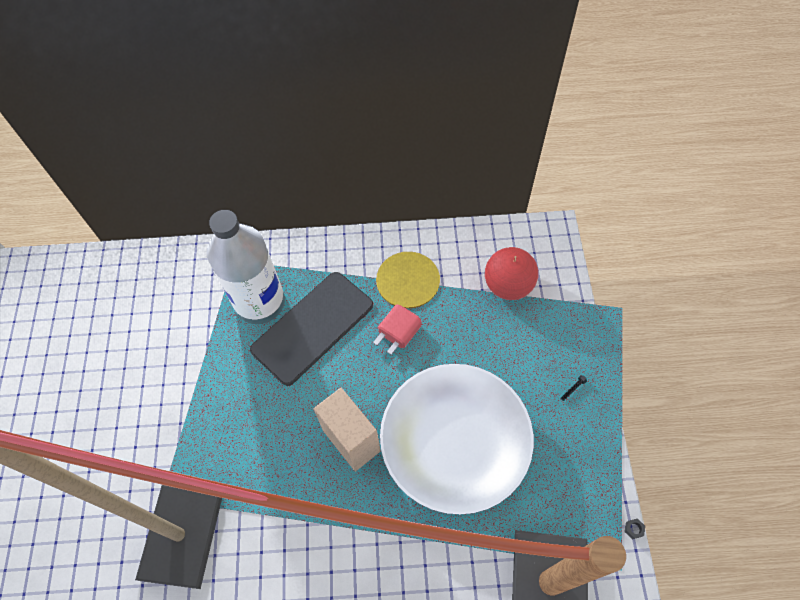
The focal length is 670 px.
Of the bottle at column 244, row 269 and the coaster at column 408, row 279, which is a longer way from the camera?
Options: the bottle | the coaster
the coaster
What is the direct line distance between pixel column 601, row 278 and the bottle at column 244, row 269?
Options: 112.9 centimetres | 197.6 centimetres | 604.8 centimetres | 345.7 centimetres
112.9 centimetres
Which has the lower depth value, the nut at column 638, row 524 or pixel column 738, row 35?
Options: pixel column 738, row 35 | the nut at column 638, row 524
the nut at column 638, row 524
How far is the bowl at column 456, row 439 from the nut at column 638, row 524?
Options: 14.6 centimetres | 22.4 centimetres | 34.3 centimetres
22.4 centimetres
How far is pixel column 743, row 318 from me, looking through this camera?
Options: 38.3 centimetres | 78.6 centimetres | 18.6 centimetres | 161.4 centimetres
161.4 centimetres
